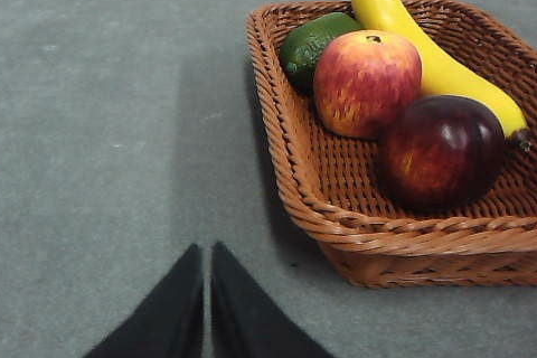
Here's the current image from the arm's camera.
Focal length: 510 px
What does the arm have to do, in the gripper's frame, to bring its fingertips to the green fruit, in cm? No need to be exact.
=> 7 to the right, 0 up, 28 forward
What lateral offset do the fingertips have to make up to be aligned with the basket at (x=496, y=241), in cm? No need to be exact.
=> 11 to the right
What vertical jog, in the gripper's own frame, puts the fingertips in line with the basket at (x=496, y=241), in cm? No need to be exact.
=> 4 down
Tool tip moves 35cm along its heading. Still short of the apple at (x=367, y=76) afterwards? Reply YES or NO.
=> NO
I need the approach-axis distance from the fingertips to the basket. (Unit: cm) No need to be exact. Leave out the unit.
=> 7
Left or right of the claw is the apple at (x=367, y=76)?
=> right
